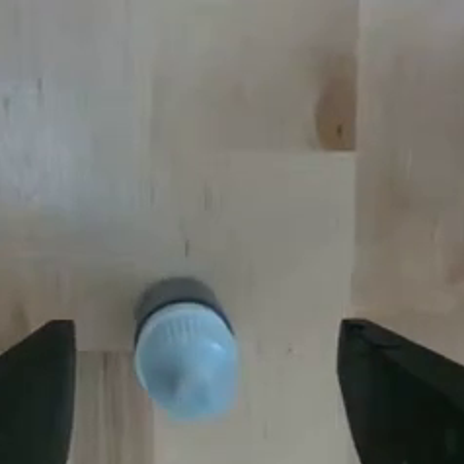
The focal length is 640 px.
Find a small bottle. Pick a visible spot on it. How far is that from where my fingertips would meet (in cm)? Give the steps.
Where the fingertips would meet: at (220, 355), depth: about 10.9 cm
Small bottle: at (188, 344), depth: about 10.3 cm
Forward = object depth - fingertip depth = 10.3 - 10.9 = -0.6 cm
Right of the fingertips: about -0.6 cm
Down from the fingertips: about -0.3 cm
Distance = sqrt(forward^2 + right^2 + down^2) = sqrt((-0.6)^2 + (-0.6)^2 + (-0.3)^2) = 0.9 cm
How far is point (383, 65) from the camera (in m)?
0.13
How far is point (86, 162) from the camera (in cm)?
13.6
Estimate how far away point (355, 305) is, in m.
0.14
